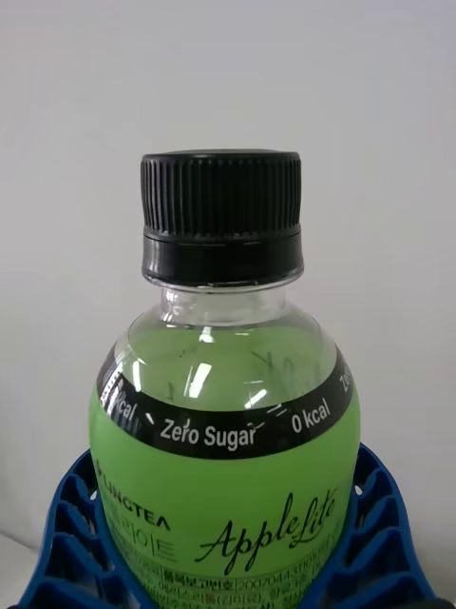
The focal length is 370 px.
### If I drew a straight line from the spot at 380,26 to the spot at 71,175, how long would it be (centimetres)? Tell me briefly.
About 24.0cm, straight-line.

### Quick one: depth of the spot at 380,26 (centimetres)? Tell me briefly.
Roughly 20.8cm.

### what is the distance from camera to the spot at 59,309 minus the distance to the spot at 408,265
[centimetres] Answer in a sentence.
Depth difference is 11.5cm.

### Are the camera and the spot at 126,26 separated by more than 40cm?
No

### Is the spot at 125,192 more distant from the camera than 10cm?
Yes

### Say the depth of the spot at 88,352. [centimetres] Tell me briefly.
34.1cm.

